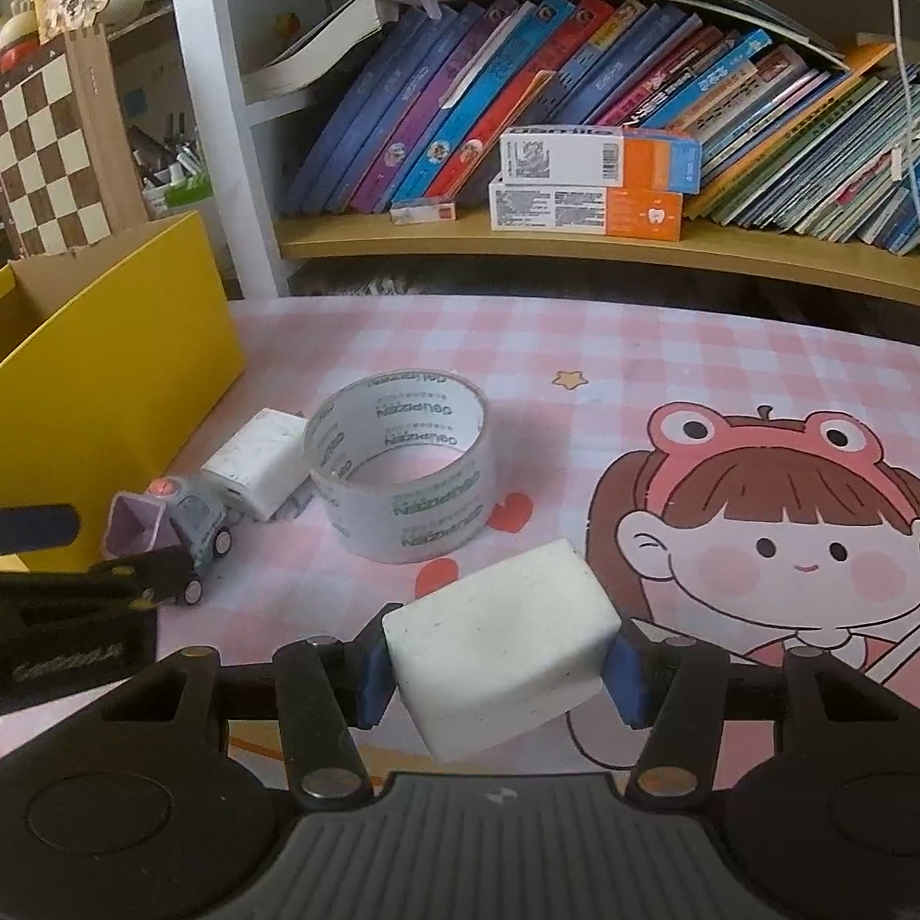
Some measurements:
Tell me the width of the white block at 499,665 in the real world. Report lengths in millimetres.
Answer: About 47 mm
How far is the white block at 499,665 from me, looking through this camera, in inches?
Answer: About 4 in
